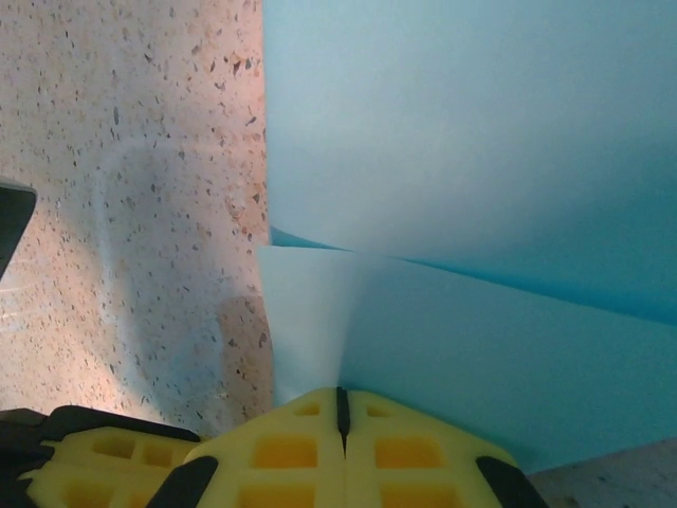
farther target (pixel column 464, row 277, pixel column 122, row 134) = pixel column 122, row 134
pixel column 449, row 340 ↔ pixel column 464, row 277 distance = 0.013 meters
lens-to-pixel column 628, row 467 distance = 0.062 meters
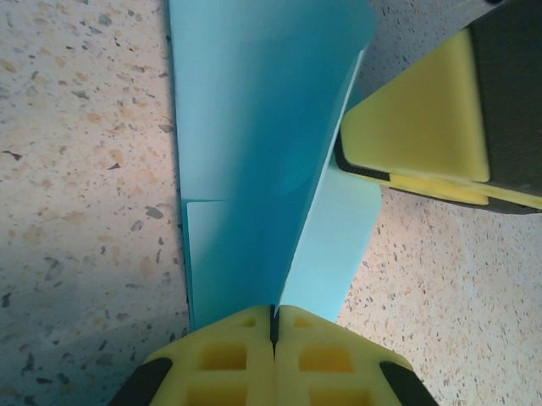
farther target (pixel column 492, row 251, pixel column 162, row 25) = pixel column 492, row 251
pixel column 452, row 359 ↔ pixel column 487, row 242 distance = 0.096 meters
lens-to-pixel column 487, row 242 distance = 0.226 meters
